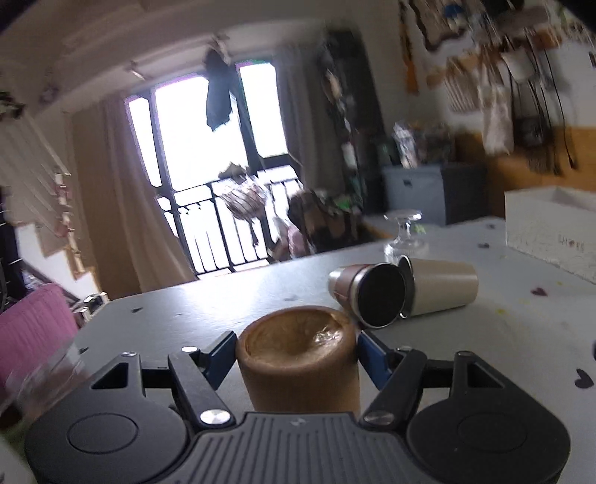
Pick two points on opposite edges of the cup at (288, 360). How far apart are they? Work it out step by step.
Actual size ≈ 5.6 cm
Endpoints: (237, 360), (357, 360)
Size in pixels = 357 - 237 = 120 px
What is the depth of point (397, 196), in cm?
170.3
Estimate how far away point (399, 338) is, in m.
0.307
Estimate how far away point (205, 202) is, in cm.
245.9
